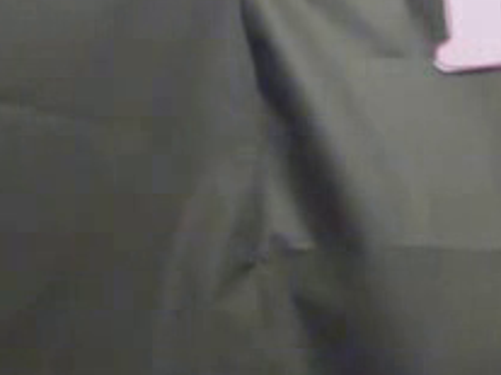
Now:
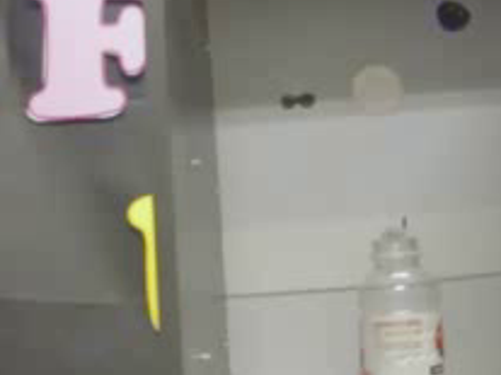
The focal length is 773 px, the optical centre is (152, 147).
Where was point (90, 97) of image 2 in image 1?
[496, 46]
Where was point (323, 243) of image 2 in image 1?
out of view
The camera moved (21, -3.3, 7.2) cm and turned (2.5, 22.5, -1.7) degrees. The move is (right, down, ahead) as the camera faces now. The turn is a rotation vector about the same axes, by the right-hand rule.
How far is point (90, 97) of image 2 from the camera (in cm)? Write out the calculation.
Same point in image 1: (496, 46)
Lens distortion: too large to triangulate
Estimated depth ≈ 151.6 cm
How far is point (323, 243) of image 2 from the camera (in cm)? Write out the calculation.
Same point in image 1: out of view, so can't triangulate
Estimated depth ≈ 80.6 cm
